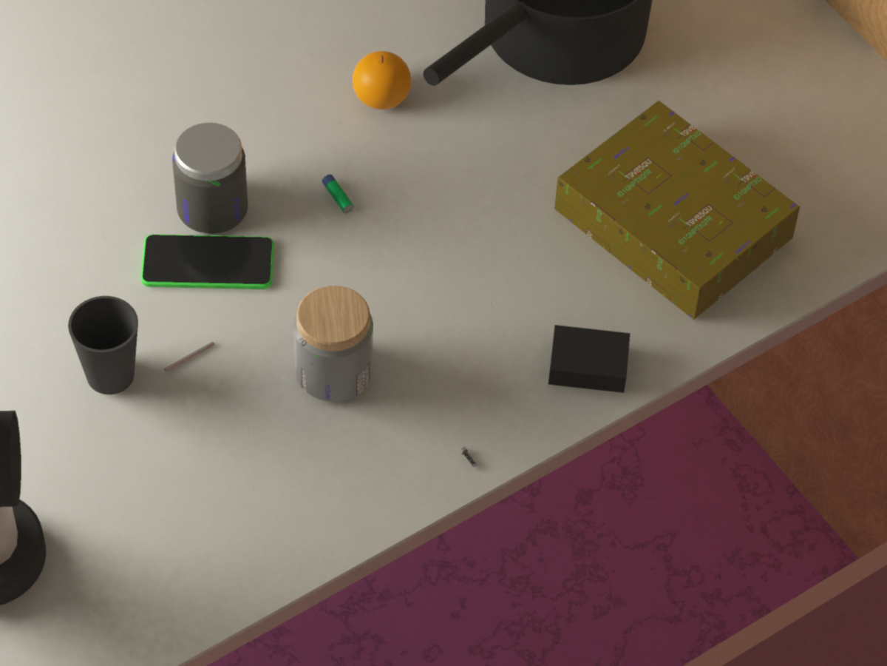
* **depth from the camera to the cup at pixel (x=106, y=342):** 2.63 metres.
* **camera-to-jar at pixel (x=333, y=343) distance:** 2.54 metres.
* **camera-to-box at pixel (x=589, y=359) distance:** 2.63 metres.
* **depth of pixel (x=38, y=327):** 2.67 metres.
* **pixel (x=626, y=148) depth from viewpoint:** 2.76 metres.
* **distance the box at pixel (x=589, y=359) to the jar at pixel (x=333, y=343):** 0.28 metres.
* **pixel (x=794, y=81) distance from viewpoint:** 2.90 metres.
